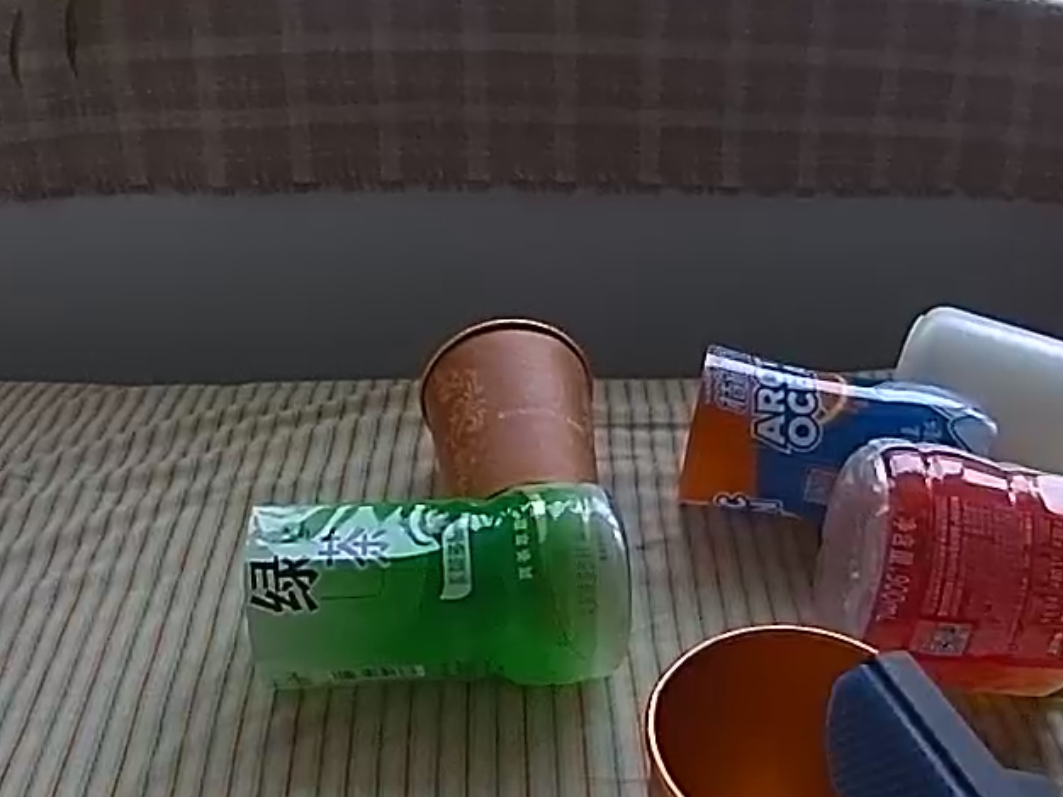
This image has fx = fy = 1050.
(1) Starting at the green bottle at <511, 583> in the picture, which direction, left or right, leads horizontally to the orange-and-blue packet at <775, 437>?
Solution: right
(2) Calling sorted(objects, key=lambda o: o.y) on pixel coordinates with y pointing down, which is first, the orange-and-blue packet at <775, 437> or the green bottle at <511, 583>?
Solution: the orange-and-blue packet
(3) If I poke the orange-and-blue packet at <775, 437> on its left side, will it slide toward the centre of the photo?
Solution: no
